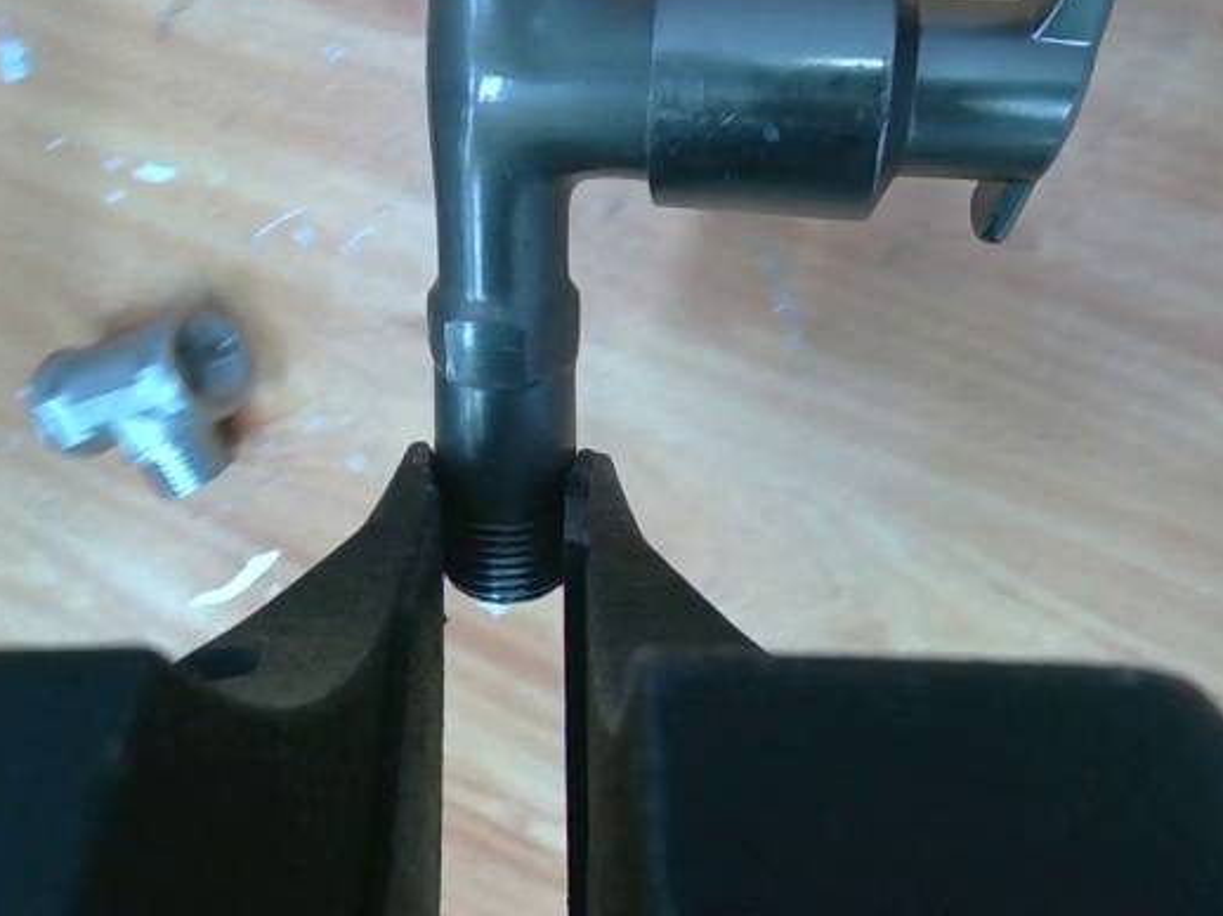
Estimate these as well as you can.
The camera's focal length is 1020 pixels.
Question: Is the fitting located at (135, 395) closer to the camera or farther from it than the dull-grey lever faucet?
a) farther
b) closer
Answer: a)

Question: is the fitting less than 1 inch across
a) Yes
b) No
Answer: b)

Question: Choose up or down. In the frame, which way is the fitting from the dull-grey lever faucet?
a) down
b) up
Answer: a)

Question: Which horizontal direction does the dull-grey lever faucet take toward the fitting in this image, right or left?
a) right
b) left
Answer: b)

